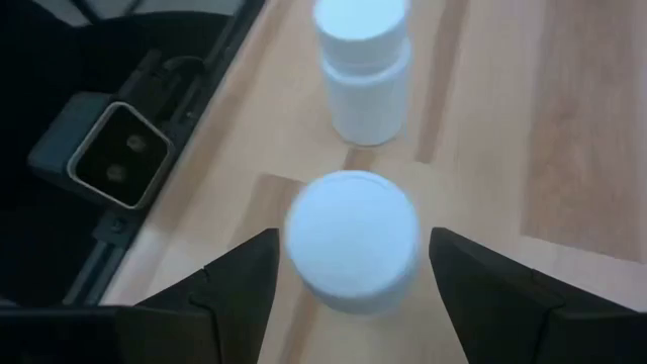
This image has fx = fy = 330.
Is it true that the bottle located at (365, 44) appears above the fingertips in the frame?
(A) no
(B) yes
(B)
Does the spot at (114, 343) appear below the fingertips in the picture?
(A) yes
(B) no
(A)
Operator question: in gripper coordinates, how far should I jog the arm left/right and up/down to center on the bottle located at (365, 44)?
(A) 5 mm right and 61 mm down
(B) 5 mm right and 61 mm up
(B)
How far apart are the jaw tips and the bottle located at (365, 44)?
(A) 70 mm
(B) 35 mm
(A)
